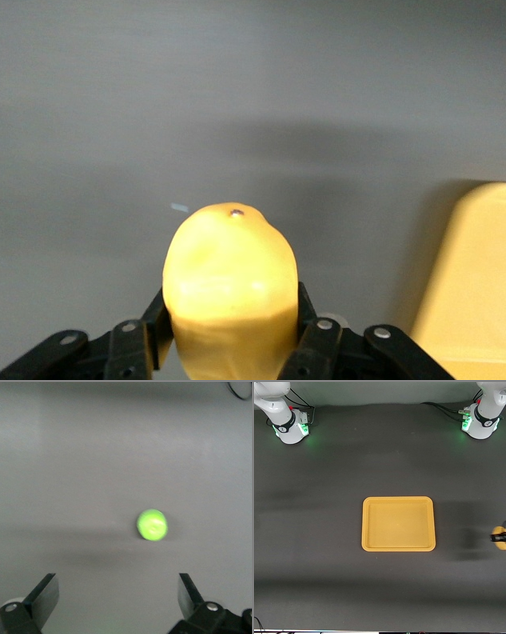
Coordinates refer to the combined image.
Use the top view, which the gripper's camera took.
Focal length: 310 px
Out of the potato @ (229, 294) and pixel (329, 283), closest to the camera is the potato @ (229, 294).
Of the two, pixel (258, 309) and pixel (390, 291), the one nearest the camera is pixel (258, 309).
Pixel (330, 204) lies at roughly 30.6 cm from the camera.
